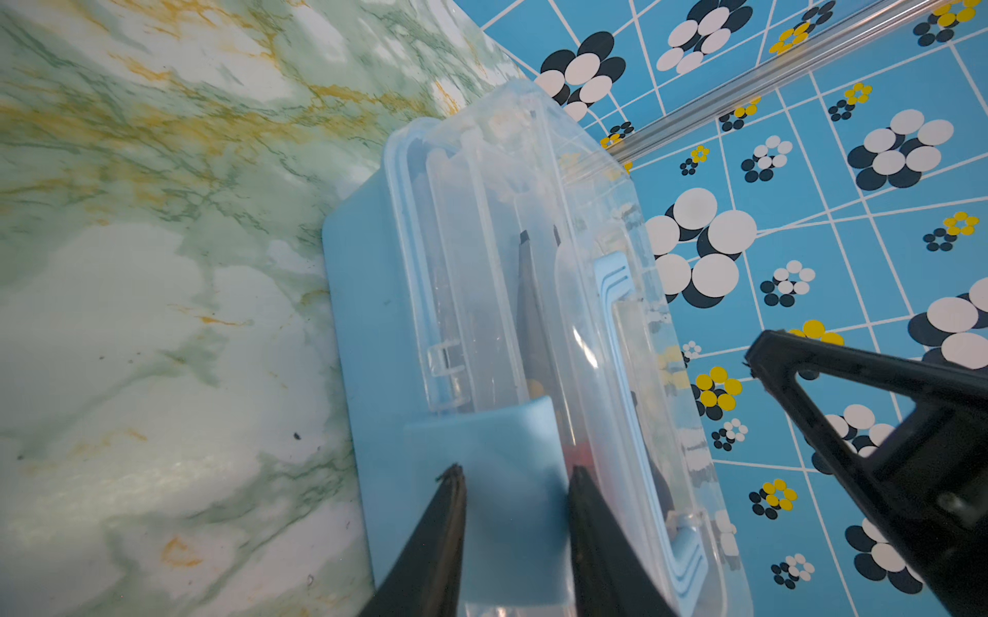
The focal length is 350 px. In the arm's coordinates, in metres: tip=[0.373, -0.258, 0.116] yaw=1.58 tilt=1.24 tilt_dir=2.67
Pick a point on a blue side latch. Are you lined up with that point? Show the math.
Blue side latch: pixel (497, 443)
Spot straight below the gripper: (512, 485)
Offset right in the image ≈ -0.005 m
Offset up in the image ≈ 0.009 m
Image right, in the arm's axes = (cos(yaw), sin(yaw)) = (cos(1.58), sin(1.58)) = (-0.009, 1.000)
Image up, in the arm's axes = (-sin(yaw), cos(yaw)) = (-1.000, -0.009)
Move = offset right · image right + offset up · image up = -0.005 · (-0.009, 1.000) + 0.009 · (-1.000, -0.009) = (-0.009, -0.005) m
New position = tip + move = (0.373, -0.258) + (-0.009, -0.005) = (0.364, -0.263) m
Distance to move = √((-0.009)² + (-0.005)²) = 0.010 m
Lined up (within 0.02 m)? 0.010 < 0.02, so yes
